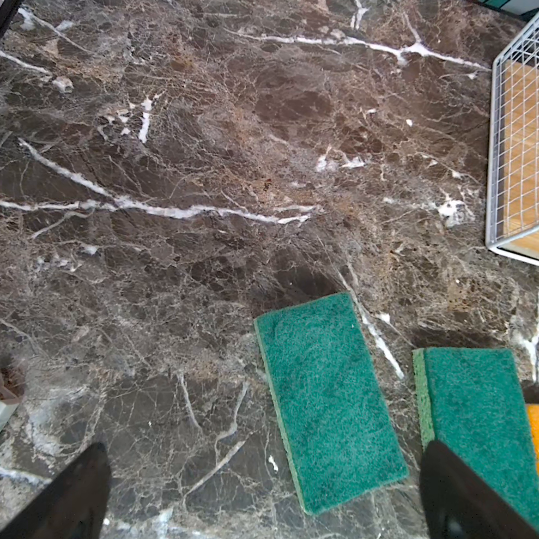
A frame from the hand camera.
If the green sponge seen at (335, 425) slid a bit rightward in the camera's view, would the room between it and the gripper become smaller or larger?
Answer:
larger
From the camera's view, which side of the green sponge seen at (335, 425), left or right, is nearer to the gripper?
Answer:
left
